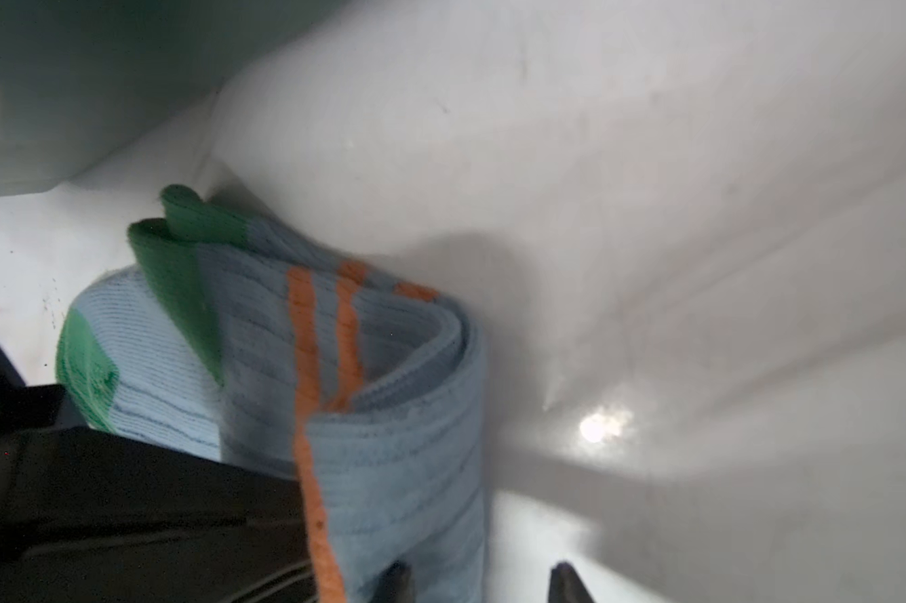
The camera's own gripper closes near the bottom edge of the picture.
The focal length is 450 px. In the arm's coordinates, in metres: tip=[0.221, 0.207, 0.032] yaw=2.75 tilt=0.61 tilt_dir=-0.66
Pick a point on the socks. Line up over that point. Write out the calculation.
Socks: at (399, 451)
Where the gripper would land: (521, 525)
Error right in the image ≈ -0.013 m
Error up in the image ≈ 0.029 m
Image right, in the arm's axes = (cos(yaw), sin(yaw)) = (cos(2.75), sin(2.75)) = (-0.924, 0.382)
Image up, in the arm's axes = (-sin(yaw), cos(yaw)) = (-0.382, -0.924)
Move = error right × image right + error up × image up = -0.013 × (-0.924, 0.382) + 0.029 × (-0.382, -0.924) = (0.001, -0.032) m
New position = tip + move = (0.221, 0.207) + (0.001, -0.032) = (0.222, 0.175) m
Distance to move = √(0.001² + (-0.032)²) = 0.032 m
Lined up already (within 0.02 m)? 0.032 ≥ 0.02, so no
